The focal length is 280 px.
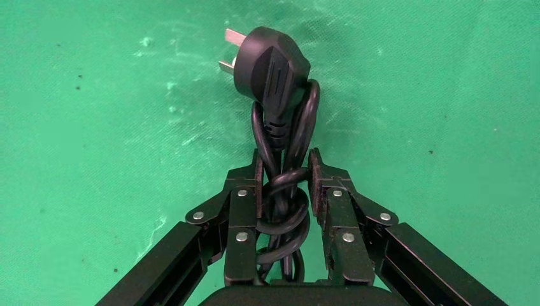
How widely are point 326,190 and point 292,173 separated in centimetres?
2.3

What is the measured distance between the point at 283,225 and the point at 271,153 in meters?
0.039

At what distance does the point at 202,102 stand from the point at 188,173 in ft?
0.150

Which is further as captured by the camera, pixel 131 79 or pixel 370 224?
pixel 131 79

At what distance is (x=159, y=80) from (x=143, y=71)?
1.0 centimetres

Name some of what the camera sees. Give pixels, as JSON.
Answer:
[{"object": "power cord", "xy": [281, 127]}]

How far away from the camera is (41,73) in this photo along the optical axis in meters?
0.159

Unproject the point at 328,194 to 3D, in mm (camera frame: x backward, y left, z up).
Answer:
(-121, -25, -17)

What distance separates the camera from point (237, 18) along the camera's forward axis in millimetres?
149

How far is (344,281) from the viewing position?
0.264 ft

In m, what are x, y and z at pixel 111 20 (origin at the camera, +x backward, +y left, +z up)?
(-0.151, 0.087, 0.075)

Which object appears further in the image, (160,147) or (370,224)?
(160,147)

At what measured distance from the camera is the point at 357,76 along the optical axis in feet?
0.512

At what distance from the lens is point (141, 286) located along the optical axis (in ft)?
0.256

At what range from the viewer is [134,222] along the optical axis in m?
0.186

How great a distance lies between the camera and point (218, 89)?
161 millimetres

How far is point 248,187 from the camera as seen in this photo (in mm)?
126
